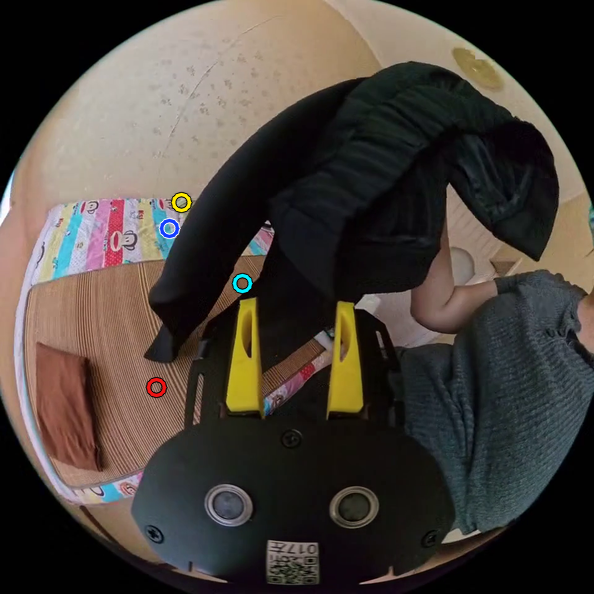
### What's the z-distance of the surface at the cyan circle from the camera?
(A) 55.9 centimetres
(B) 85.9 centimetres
B

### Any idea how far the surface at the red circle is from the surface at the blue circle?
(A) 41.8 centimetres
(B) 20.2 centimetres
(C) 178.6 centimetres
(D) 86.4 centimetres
D

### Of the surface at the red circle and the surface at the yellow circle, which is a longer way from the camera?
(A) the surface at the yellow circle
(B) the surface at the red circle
A

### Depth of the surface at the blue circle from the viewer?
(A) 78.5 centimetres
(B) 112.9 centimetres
A

